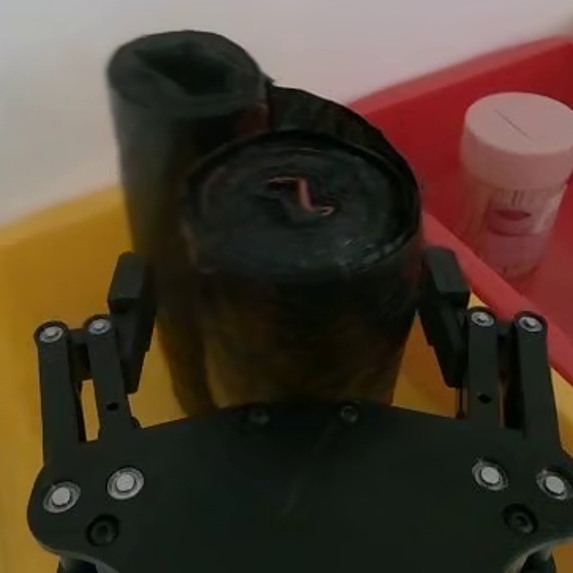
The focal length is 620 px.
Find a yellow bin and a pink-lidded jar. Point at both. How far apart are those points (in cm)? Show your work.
Yellow bin: pixel (40, 269), depth ≈ 27.5 cm
Pink-lidded jar: pixel (520, 136), depth ≈ 27.8 cm
Offset in the image plane ≈ 22.2 cm
Depth offset = 27.8 − 27.5 = 0.3 cm
Straight-line distance = √(offset in the image plane² + depth offset²) = √(22.2² + 0.3²) = 22.2 cm
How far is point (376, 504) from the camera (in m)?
0.10
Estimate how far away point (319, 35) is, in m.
0.30
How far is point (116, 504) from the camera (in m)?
0.10
